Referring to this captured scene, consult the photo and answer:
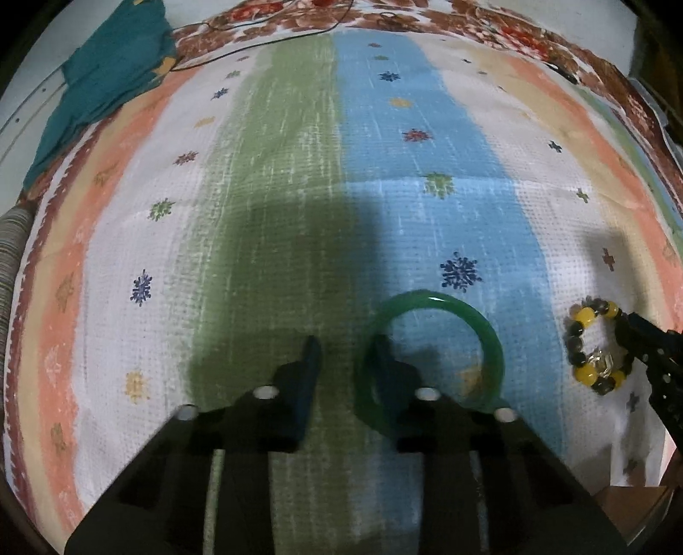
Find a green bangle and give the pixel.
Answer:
(431,363)

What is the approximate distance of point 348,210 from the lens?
14.5 centimetres

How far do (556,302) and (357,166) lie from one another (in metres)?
0.149

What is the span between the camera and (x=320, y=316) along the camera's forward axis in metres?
0.121

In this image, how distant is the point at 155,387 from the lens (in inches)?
4.08

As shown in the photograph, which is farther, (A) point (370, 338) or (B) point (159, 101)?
(B) point (159, 101)

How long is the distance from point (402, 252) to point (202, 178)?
148mm

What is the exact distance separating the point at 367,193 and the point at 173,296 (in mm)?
127

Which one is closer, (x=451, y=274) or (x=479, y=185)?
(x=451, y=274)

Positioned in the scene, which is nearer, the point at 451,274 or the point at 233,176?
the point at 451,274

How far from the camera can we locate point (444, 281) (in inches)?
4.99

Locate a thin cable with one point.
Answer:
(268, 45)

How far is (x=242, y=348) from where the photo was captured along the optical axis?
0.374 ft

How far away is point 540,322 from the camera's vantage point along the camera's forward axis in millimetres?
115

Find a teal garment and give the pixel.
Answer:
(106, 81)

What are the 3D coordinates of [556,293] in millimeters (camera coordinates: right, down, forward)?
(125, 7, 119)

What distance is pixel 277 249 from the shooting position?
0.444ft

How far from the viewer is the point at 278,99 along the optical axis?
0.644 feet

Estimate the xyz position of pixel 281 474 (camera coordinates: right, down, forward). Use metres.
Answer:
(-0.028, 0.085, 0.090)

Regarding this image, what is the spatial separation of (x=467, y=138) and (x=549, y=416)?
199 millimetres
